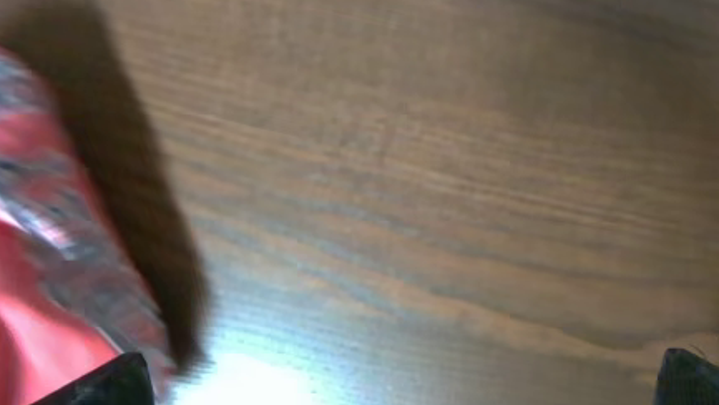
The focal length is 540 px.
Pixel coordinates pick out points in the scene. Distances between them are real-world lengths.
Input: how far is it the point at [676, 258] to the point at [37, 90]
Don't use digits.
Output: three hundred fifty-six millimetres
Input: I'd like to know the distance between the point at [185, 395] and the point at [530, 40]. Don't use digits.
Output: two hundred eighty-six millimetres
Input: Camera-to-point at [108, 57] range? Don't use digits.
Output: three hundred twenty-nine millimetres
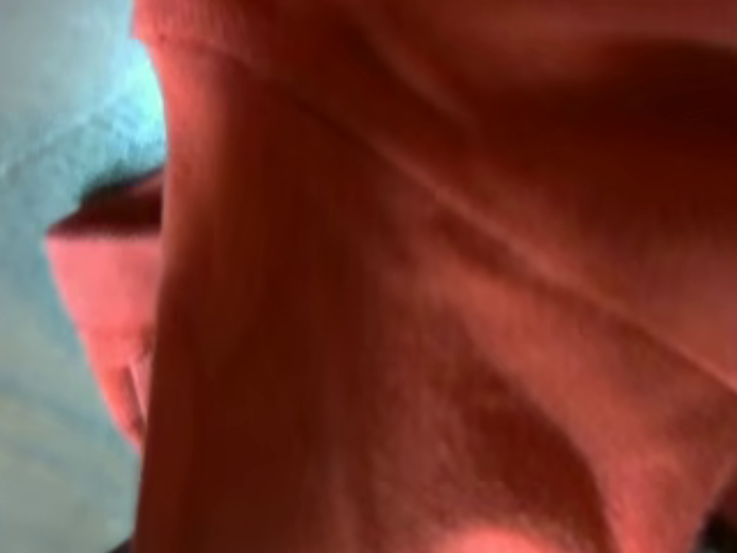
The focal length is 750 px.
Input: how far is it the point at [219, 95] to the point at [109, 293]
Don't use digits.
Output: forty-two millimetres
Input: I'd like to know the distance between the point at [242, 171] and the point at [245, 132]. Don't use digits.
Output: four millimetres
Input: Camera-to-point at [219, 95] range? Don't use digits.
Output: seventy-five millimetres
